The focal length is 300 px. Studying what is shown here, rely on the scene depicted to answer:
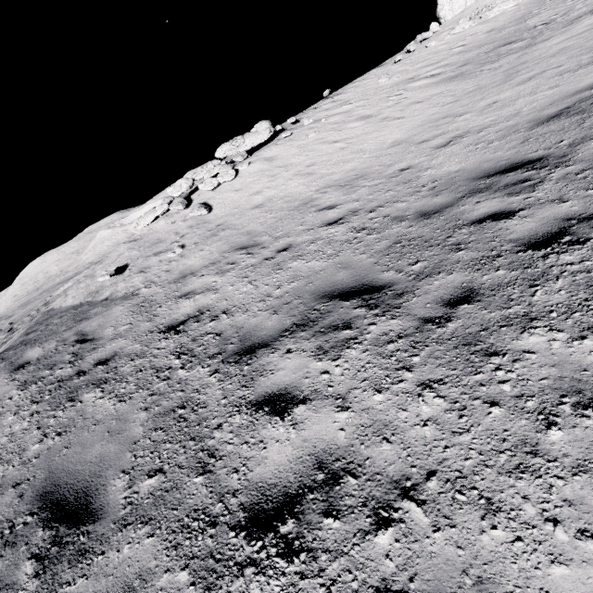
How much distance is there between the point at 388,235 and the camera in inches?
213

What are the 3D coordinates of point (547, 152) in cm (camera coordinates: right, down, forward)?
(455, -262, 539)

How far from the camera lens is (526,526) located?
1.69m

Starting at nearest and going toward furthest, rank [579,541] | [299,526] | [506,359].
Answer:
1. [579,541]
2. [299,526]
3. [506,359]

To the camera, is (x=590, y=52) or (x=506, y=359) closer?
(x=506, y=359)

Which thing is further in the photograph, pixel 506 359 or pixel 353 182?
pixel 353 182

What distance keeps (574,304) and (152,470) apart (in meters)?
4.40

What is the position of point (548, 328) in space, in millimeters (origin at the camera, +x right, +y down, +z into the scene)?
(2195, 278, 2578)

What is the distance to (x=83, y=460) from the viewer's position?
359cm

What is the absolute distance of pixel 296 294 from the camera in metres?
5.04

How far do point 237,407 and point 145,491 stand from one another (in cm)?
115

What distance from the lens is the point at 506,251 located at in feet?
12.0

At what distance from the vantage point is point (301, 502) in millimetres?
2301

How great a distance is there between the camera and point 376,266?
468 centimetres

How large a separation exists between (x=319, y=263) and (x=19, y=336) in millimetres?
9243

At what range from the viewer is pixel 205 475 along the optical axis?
285 cm

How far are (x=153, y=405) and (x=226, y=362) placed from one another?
112 centimetres

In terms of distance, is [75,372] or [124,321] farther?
[124,321]

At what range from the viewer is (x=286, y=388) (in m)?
3.32

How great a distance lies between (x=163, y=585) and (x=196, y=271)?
6127mm

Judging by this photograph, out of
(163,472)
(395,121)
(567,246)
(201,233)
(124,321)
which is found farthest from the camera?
(395,121)

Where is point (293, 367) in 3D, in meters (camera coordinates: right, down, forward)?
(-0.04, 0.85, 3.55)

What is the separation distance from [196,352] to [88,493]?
2106mm
